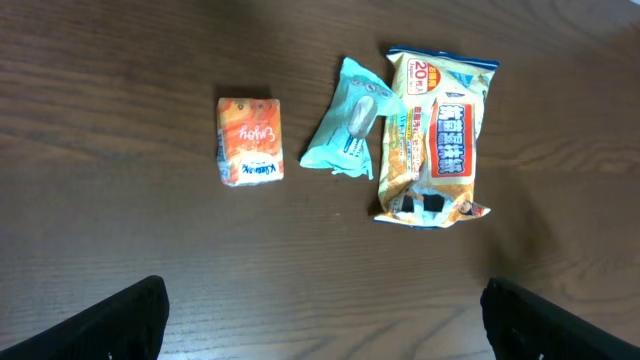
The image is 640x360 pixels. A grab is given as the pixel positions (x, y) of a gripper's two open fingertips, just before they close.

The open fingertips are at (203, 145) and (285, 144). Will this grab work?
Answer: Yes

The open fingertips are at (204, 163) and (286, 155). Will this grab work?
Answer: Yes

